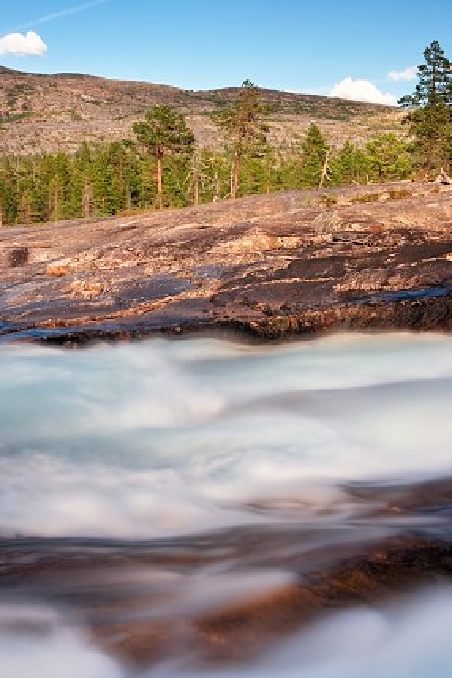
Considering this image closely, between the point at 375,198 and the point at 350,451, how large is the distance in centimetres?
2581

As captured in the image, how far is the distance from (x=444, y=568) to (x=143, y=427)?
22.8 ft

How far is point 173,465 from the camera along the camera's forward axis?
9261 mm

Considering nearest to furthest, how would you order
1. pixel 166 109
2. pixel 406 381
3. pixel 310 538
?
1. pixel 310 538
2. pixel 406 381
3. pixel 166 109

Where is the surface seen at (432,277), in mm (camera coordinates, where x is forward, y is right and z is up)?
(17292, 5090, 1516)

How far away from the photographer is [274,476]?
8363 mm

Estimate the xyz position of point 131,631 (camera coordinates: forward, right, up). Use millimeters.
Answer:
(4910, -669, -2079)

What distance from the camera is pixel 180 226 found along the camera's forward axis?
28.9m

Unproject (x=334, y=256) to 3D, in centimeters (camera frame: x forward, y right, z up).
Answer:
(2049, 316, 239)

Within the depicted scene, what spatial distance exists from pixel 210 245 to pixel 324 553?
19.1 metres

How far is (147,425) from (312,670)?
23.9ft

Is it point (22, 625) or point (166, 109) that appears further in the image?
point (166, 109)

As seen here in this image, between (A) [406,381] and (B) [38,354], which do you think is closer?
(A) [406,381]

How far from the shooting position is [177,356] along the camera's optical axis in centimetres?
1586

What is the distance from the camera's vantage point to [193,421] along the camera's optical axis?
1177 cm

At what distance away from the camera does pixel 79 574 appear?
580 cm

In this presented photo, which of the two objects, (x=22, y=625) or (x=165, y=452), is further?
(x=165, y=452)

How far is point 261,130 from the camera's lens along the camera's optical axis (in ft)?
204

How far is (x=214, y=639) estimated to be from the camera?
4755 millimetres

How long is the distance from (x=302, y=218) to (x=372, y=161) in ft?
183

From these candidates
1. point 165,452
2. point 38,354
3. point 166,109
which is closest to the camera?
point 165,452

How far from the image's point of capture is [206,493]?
314 inches

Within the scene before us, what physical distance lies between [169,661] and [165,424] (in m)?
7.11
